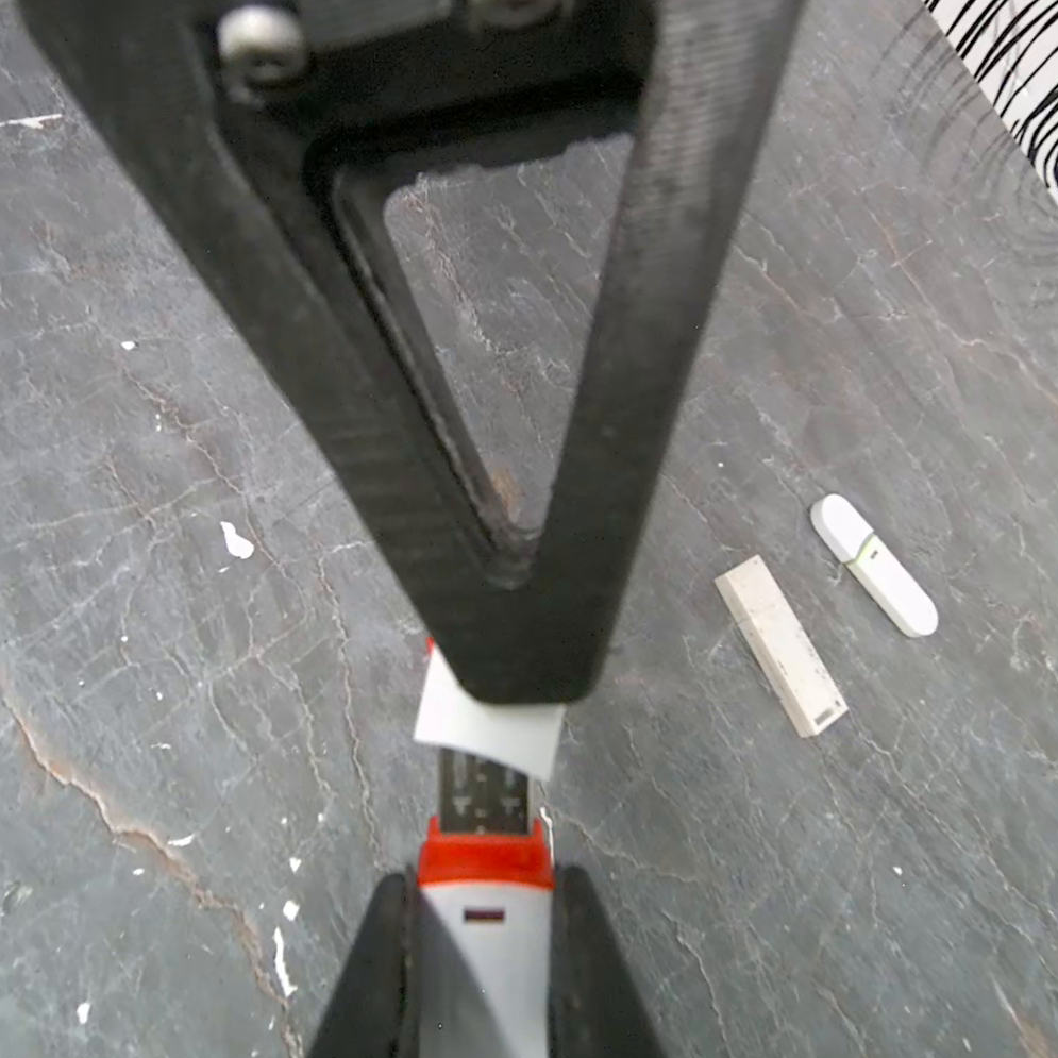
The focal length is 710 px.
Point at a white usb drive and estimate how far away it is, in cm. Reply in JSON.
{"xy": [880, 573], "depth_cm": 26.8}
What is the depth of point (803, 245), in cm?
33.9
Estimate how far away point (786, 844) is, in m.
0.222
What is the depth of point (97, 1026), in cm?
15.3
